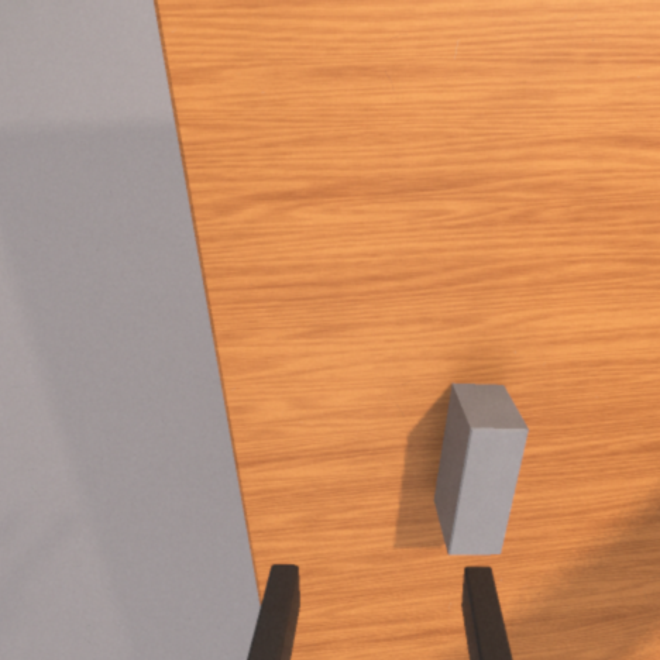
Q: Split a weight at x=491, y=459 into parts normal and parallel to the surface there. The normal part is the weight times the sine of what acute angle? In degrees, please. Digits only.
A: 90
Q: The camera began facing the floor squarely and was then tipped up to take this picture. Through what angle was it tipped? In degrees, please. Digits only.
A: 24
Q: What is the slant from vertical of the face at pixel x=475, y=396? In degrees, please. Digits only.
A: 0
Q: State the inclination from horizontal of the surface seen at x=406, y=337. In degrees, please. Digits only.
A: 0
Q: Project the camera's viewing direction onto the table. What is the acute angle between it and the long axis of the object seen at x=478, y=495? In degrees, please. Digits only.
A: 5
